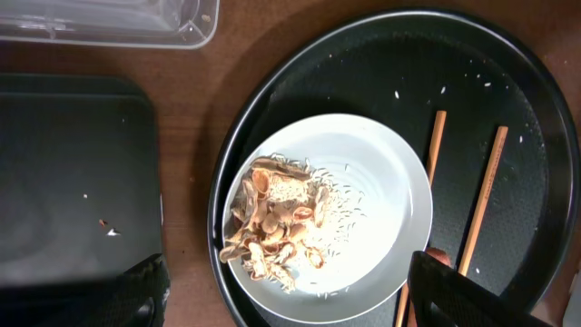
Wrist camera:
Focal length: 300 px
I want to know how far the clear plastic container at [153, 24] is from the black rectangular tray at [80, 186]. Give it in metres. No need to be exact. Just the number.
0.14
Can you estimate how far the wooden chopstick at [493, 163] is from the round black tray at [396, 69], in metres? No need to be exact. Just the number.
0.14
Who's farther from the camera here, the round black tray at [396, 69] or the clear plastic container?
round black tray
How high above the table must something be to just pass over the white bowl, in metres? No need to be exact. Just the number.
0.02
